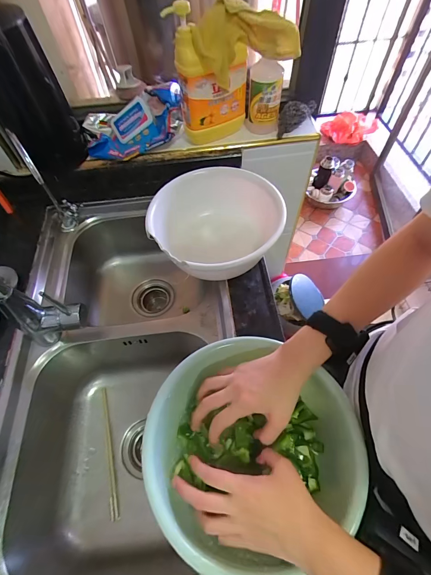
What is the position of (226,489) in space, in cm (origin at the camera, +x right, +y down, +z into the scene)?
(1.2, 21.6, 31.6)

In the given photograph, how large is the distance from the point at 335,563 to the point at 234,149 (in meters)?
0.748

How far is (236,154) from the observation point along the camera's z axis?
73.1 cm

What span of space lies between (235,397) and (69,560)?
395mm

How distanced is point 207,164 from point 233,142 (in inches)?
3.47

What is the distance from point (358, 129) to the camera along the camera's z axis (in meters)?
2.029

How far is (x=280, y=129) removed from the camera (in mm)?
720

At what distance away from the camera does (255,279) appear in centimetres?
57.1

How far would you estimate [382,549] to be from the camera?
10.88 inches

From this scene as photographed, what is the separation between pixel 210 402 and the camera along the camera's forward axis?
370 millimetres

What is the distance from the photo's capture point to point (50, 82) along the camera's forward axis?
23.82 inches

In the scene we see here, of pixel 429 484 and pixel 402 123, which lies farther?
pixel 402 123

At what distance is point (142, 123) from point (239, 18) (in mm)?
289

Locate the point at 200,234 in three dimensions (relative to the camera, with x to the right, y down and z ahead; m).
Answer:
(-0.033, -0.116, 0.640)

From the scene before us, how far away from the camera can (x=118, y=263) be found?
2.613ft

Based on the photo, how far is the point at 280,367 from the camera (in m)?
0.352

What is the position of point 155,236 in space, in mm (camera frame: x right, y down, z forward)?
(-109, -92, 533)

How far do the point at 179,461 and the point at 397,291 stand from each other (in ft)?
1.138

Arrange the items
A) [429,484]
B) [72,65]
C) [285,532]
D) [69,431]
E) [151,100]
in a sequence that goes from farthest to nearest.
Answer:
1. [72,65]
2. [151,100]
3. [69,431]
4. [285,532]
5. [429,484]

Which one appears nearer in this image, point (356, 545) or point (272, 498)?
point (356, 545)

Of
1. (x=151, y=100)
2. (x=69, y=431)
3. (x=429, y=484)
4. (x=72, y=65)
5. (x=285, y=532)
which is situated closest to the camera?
(x=429, y=484)

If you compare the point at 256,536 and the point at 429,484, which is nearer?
the point at 429,484

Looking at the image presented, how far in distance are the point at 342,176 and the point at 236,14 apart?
4.756ft
